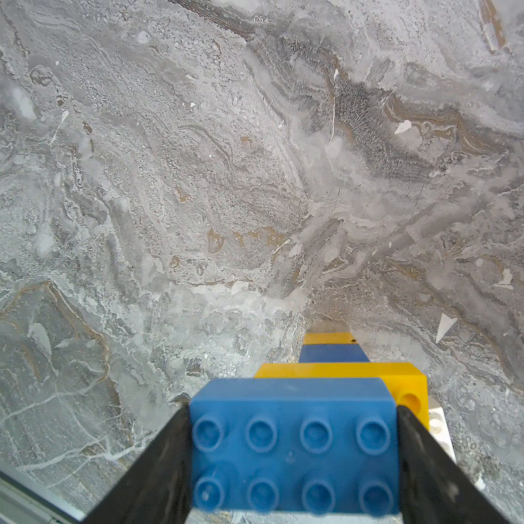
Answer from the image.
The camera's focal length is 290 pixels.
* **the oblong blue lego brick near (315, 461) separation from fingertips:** 1.5 cm
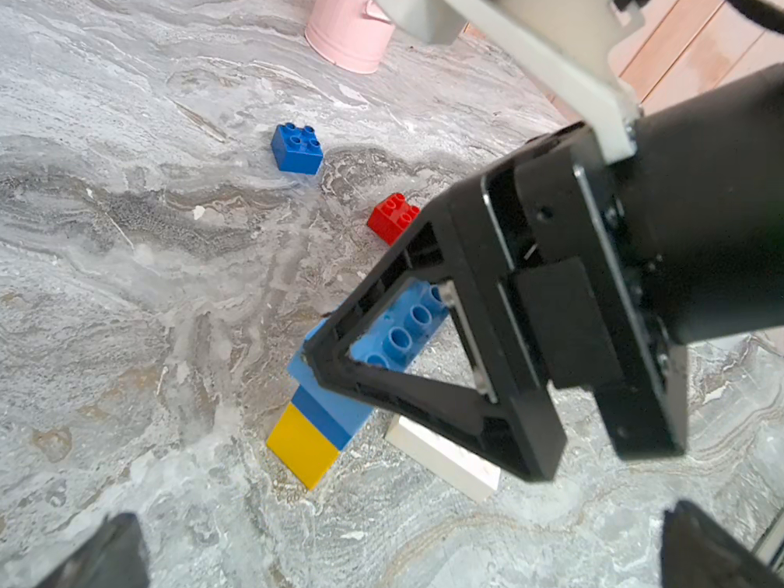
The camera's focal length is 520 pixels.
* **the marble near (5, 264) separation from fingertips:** 25.8 cm
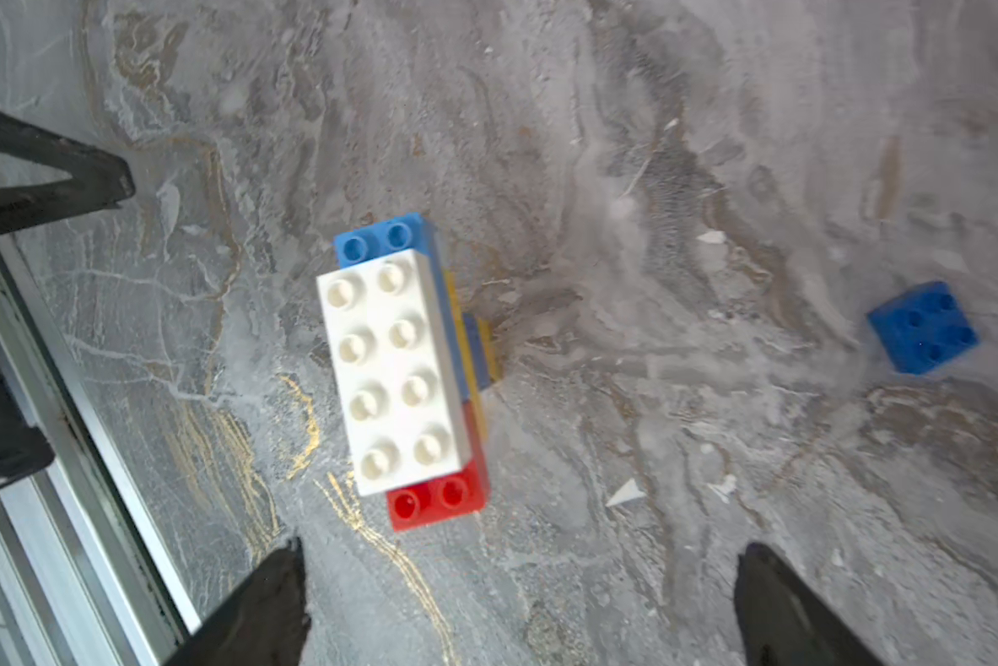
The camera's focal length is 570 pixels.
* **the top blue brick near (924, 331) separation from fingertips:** 26.0 cm
